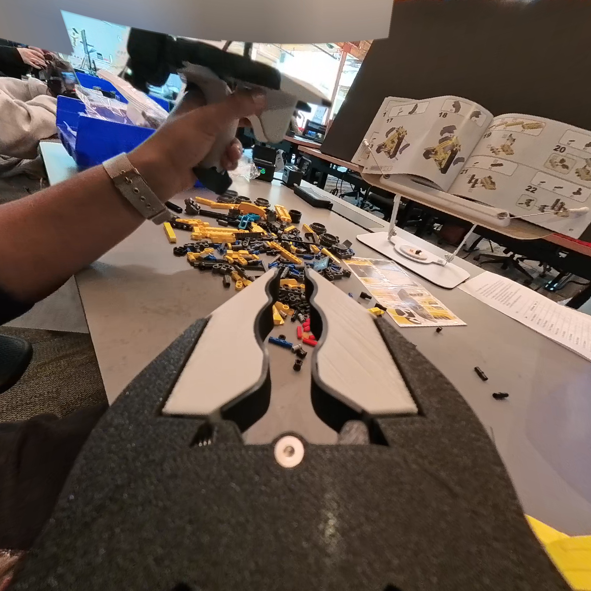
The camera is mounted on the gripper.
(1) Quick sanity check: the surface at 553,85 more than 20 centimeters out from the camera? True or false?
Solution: True.
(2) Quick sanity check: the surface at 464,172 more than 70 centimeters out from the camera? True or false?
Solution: False.
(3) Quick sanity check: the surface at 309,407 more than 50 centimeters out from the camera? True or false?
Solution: False.
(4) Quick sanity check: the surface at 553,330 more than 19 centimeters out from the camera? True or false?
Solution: True.
